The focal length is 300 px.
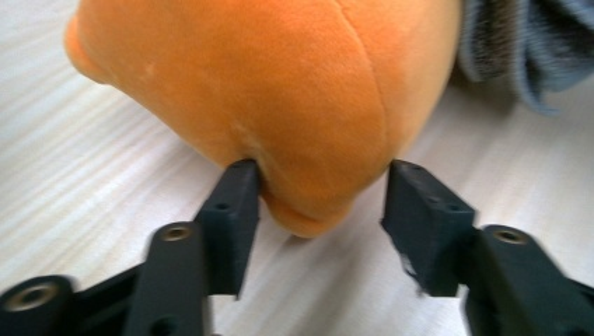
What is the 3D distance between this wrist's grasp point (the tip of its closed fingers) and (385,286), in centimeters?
4.6

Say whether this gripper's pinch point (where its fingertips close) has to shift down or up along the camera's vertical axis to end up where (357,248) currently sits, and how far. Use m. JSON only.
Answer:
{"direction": "down", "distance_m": 0.026}

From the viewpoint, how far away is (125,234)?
126 mm

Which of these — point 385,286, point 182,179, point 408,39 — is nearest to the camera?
point 408,39

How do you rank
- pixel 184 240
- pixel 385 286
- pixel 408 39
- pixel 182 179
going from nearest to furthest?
pixel 184 240 < pixel 408 39 < pixel 385 286 < pixel 182 179

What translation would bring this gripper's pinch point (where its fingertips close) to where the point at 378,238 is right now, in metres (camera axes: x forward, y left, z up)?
(0.013, -0.024, -0.023)

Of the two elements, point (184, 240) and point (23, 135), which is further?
point (23, 135)

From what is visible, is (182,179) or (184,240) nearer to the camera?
(184,240)

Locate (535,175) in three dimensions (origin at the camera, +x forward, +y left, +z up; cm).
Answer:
(14.2, -11.3, -0.4)

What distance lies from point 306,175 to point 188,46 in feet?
0.166

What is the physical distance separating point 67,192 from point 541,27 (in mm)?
217

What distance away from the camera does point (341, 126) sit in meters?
0.088

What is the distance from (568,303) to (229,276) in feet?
0.211

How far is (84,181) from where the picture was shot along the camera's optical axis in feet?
0.454

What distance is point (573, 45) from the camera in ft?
0.413

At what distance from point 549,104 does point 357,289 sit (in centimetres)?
14.9

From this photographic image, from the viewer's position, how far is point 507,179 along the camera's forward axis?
140mm

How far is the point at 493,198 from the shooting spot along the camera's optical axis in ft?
0.443

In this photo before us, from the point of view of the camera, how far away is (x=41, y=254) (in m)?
0.122

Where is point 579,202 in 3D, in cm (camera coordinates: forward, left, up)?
(13.5, -12.7, -1.6)

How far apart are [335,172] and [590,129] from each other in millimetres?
160

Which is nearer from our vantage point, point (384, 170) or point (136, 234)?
point (384, 170)

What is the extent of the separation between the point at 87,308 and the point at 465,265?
8.0 centimetres

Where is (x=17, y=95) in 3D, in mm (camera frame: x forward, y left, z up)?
(165, 152, 39)

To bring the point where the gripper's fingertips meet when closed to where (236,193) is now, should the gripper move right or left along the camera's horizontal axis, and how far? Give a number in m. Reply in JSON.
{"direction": "left", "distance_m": 0.026}

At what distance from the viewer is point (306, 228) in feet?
0.339

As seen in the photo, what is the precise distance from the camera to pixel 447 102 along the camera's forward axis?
0.164 meters
